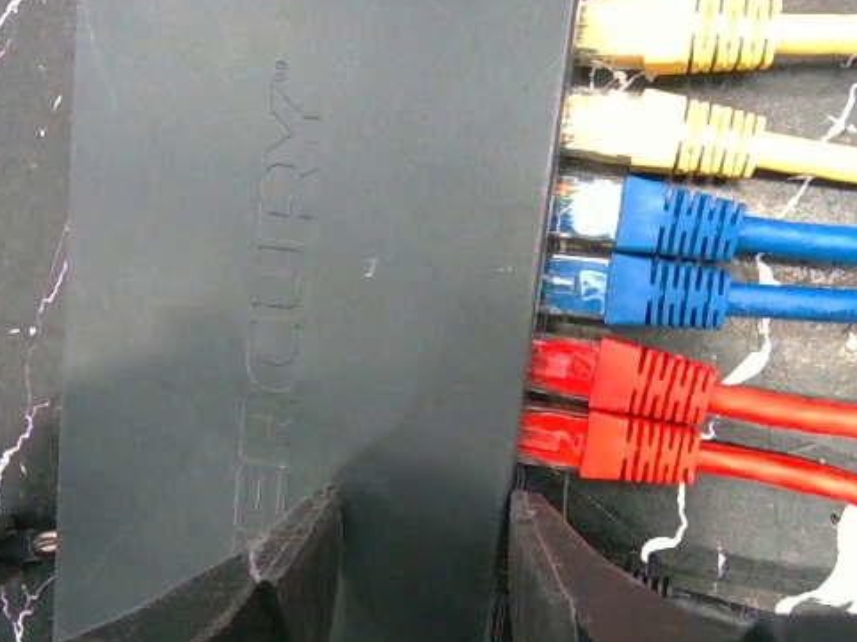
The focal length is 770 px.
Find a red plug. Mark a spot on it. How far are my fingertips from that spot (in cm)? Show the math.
Where the fingertips would meet: at (421, 508), depth ≈ 14.9 cm
Red plug: at (635, 381), depth ≈ 14.3 cm
Forward = object depth - fingertip depth = 14.3 - 14.9 = -0.6 cm
Right of the fingertips ≈ 4.0 cm
Down from the fingertips ≈ -2.4 cm
Total distance = sqrt(forward^2 + right^2 + down^2) = sqrt((-0.6)^2 + 4.0^2 + (-2.4)^2) = 4.7 cm
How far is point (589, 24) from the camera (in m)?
0.136
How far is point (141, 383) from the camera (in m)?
0.160
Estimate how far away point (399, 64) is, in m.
0.138
